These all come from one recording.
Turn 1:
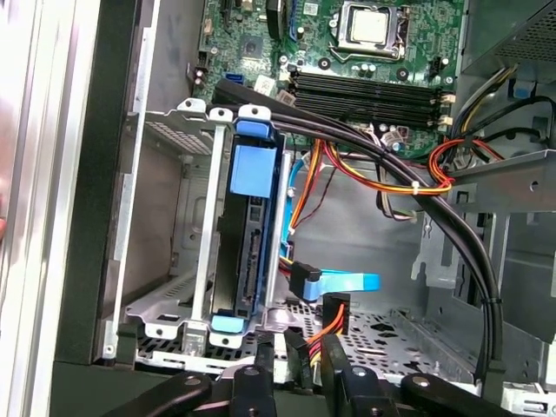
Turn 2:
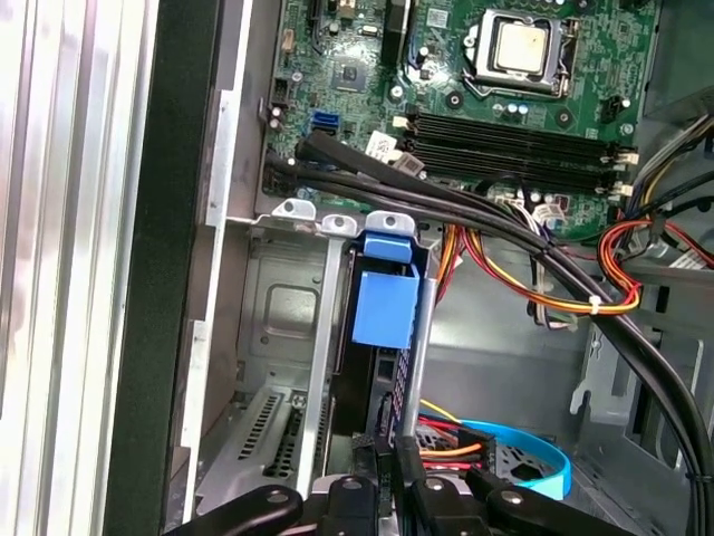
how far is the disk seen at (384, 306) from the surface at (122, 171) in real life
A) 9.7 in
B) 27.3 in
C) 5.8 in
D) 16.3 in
A)
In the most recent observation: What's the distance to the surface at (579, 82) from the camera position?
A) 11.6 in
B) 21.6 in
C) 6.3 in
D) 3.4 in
A)
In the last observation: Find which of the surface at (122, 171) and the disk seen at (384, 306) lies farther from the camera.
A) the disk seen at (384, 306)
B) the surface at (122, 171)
B)
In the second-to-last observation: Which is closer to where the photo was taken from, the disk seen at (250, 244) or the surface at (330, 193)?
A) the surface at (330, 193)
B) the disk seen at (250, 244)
B)
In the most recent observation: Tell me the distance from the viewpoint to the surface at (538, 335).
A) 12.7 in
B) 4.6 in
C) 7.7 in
A)
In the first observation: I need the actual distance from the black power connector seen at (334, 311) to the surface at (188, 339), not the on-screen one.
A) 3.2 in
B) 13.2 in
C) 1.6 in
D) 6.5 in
A)
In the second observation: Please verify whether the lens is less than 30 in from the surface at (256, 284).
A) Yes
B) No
A)
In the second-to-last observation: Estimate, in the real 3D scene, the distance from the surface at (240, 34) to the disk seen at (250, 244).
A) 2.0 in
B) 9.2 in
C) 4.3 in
B)
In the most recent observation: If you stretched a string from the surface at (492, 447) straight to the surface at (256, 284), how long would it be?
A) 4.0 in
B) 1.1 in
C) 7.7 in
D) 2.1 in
C)
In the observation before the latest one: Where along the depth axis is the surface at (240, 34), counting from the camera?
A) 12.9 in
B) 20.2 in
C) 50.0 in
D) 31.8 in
A)
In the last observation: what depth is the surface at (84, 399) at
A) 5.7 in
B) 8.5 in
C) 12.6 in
C)
